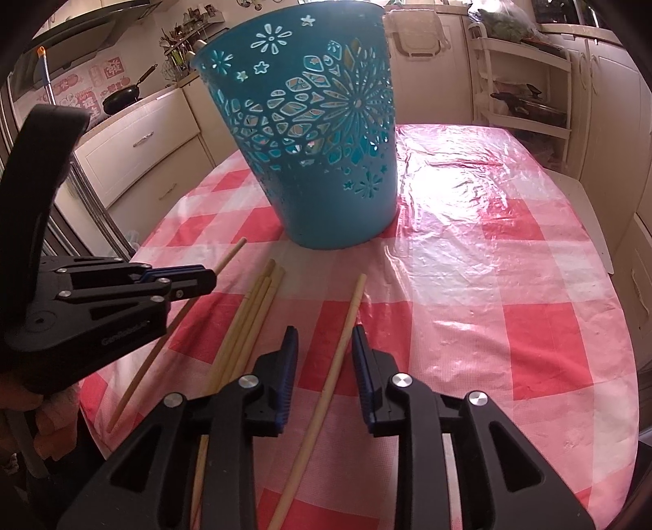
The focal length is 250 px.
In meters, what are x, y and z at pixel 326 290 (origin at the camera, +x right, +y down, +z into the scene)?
(0.000, 0.011, 0.160)

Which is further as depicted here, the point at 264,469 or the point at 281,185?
the point at 281,185

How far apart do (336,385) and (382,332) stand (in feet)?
0.12

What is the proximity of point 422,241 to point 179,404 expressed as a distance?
0.17m

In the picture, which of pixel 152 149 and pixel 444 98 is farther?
pixel 152 149

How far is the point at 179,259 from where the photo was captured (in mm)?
232

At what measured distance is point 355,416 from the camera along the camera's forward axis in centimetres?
10.3

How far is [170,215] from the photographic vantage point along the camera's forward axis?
31.6cm

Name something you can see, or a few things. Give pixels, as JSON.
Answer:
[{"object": "dark pan", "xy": [122, 97]}, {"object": "white shelf rack", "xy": [525, 82]}, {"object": "single chopstick", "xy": [346, 330]}]

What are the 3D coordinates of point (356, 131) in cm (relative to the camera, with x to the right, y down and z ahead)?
(1.7, -7.6, 12.0)

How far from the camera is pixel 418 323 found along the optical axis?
0.13 meters

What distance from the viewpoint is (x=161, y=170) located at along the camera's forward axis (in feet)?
3.41

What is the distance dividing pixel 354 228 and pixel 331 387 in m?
0.10

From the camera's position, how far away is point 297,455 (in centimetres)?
9.4

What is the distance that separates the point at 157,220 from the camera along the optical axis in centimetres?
108.4

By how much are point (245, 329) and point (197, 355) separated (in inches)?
1.64

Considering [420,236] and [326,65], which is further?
[420,236]

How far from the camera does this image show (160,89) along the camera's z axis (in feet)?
4.03
